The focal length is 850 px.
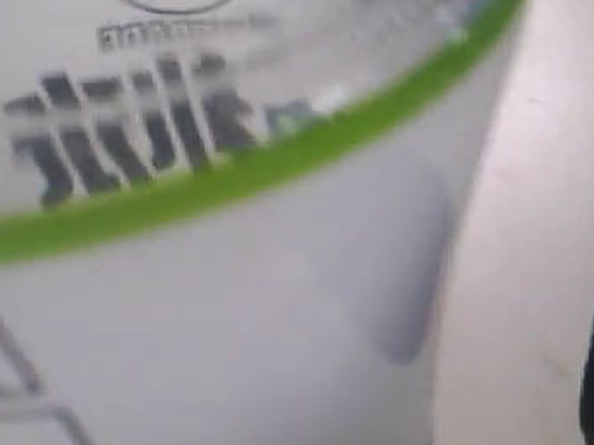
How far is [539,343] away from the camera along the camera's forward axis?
207mm

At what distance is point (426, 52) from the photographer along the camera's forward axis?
303mm

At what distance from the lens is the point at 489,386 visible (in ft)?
0.652

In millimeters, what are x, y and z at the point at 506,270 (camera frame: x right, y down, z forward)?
(53, 12, 224)

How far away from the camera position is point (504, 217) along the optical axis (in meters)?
0.238

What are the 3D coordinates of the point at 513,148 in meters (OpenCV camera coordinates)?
(0.065, -0.023, 0.259)

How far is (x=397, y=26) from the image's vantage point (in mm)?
318

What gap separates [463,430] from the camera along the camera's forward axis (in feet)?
0.628

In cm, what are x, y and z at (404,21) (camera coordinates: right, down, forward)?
(4.1, -7.6, 32.0)

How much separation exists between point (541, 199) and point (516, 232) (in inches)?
0.62

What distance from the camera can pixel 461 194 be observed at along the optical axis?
0.245 m

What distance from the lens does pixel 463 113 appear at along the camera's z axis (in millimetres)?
274

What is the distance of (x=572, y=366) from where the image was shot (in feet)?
0.662
